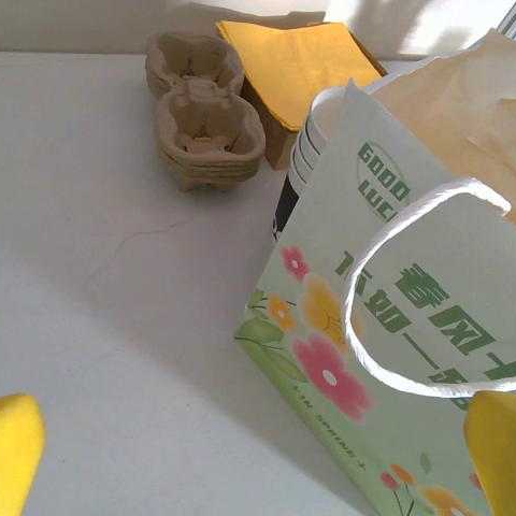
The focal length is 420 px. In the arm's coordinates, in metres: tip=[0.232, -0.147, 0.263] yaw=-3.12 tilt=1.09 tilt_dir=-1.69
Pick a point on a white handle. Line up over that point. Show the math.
White handle: at (473, 187)
Going straight down, the gripper lands at: (162, 511)
Error right in the image ≈ 0.058 m
Error up in the image ≈ 0.058 m
Image right, in the arm's axes = (cos(yaw), sin(yaw)) = (cos(-3.12), sin(-3.12)) = (-1.000, -0.022)
Image up, in the arm's axes = (-sin(yaw), cos(yaw)) = (0.022, -1.000)
Move = error right * image right + error up * image up = 0.058 * (-1.000, -0.022) + 0.058 * (0.022, -1.000) = (-0.057, -0.059) m
Target = tip + move = (0.232, -0.147) + (-0.057, -0.059) = (0.175, -0.206) m
Length of the move = sqrt((-0.057)^2 + (-0.059)^2) = 0.082 m
Already lined up (within 0.02 m)? 0.082 >= 0.02, so no
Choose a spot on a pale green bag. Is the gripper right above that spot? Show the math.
Pale green bag: at (463, 301)
Going straight down, the gripper lands at: (162, 511)
Error right in the image ≈ 0.092 m
Error up in the image ≈ 0.055 m
Image right, in the arm's axes = (cos(yaw), sin(yaw)) = (cos(-3.12), sin(-3.12)) = (-1.000, -0.022)
Image up, in the arm's axes = (-sin(yaw), cos(yaw)) = (0.022, -1.000)
Move = error right * image right + error up * image up = 0.092 * (-1.000, -0.022) + 0.055 * (0.022, -1.000) = (-0.091, -0.057) m
Target = tip + move = (0.232, -0.147) + (-0.091, -0.057) = (0.141, -0.204) m
Length of the move = sqrt((-0.091)^2 + (-0.057)^2) = 0.107 m
Lined up (within 0.02 m)? 0.107 >= 0.02, so no
